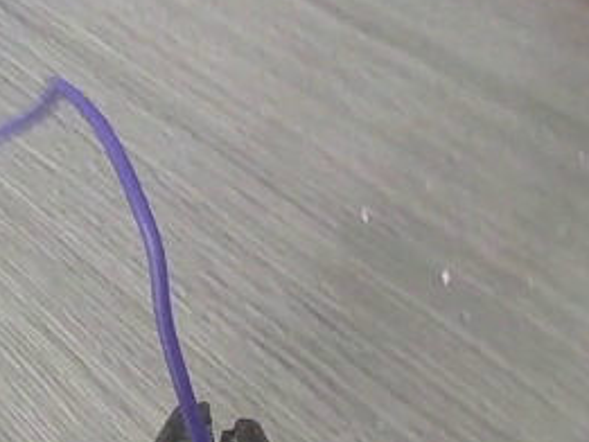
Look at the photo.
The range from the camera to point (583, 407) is 24.7 cm.
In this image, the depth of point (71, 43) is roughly 35.9 cm.
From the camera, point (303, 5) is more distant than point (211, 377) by 4.6 cm.
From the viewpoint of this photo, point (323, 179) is 30.0 cm away.
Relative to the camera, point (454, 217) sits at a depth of 28.1 cm.
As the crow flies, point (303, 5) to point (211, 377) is 13.9 cm.
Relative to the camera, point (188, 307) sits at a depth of 29.7 cm.
